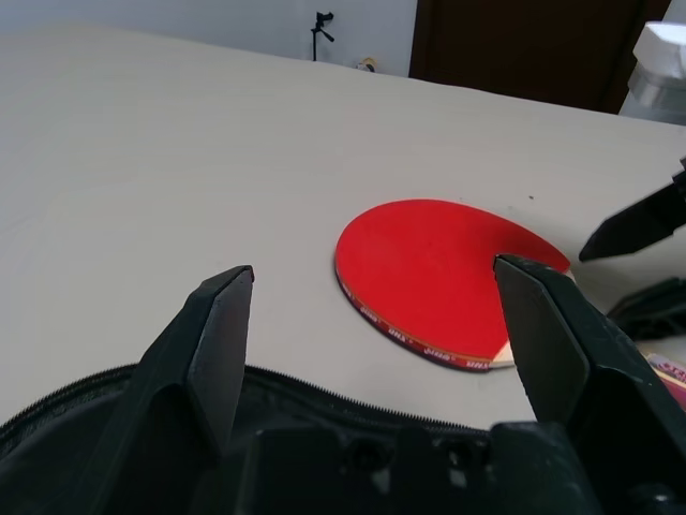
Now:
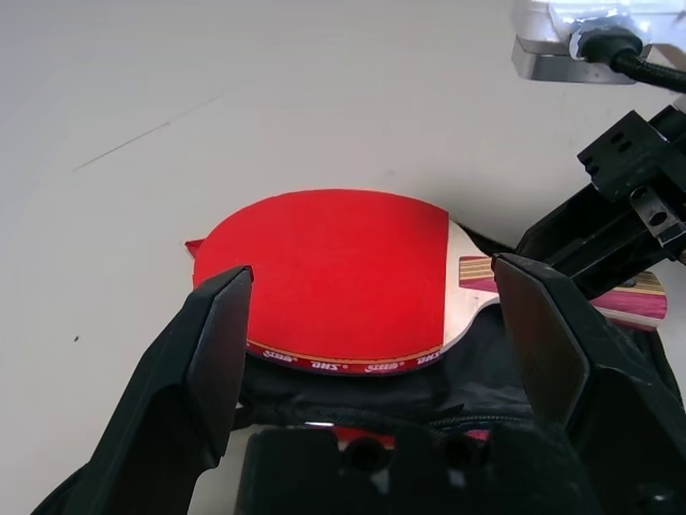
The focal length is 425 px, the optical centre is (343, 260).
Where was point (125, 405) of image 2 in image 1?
on the gripper
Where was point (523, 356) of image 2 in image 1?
on the gripper
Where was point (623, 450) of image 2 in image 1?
on the gripper
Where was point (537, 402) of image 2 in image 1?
on the gripper
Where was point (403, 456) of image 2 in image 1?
on the gripper
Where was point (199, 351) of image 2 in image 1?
on the gripper
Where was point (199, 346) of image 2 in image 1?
on the gripper
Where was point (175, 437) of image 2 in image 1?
on the gripper
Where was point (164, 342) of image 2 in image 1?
on the gripper
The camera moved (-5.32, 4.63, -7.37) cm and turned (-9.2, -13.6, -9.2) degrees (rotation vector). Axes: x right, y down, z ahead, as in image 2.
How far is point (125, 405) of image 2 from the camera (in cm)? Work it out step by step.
Match in image 1: it moves with the camera, so can't triangulate
Depth by eye ≈ 7.1 cm
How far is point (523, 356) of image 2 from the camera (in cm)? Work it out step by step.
Match in image 1: it moves with the camera, so can't triangulate
Depth by eye ≈ 10.4 cm
